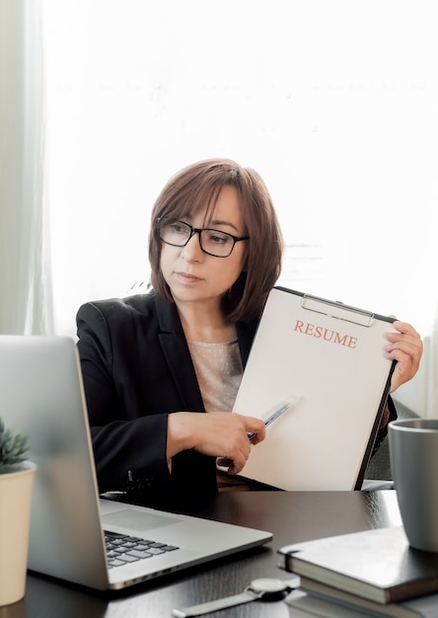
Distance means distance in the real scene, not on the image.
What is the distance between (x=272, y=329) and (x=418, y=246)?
1.27m

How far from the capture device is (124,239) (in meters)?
2.66

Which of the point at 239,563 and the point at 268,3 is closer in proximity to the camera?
the point at 239,563

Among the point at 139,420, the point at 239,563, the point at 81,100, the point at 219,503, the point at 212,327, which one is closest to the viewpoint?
the point at 239,563

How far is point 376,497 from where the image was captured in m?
1.31

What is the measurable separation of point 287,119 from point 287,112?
2cm

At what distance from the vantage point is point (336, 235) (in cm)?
275

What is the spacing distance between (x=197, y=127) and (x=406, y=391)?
104cm

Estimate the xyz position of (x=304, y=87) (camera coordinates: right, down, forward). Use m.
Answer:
(0.27, -0.69, 2.74)

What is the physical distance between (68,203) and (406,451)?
6.63 feet

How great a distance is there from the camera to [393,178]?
277 cm

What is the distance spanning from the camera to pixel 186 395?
1.69m

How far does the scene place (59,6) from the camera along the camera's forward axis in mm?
2596

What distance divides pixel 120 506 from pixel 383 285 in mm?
1773

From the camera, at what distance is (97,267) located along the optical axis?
2.64 metres

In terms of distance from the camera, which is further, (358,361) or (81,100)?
(81,100)

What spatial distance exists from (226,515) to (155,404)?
0.55 m

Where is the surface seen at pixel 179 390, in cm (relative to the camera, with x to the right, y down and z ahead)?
(-8, 16, 170)

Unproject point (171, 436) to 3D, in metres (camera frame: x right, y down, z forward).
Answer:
(-0.08, 0.21, 1.44)

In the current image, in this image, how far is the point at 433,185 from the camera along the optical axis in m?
2.76

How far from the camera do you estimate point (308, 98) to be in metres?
2.74

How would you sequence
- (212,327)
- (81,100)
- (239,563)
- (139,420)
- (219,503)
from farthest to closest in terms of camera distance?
(81,100), (212,327), (139,420), (219,503), (239,563)

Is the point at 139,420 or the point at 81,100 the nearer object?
the point at 139,420
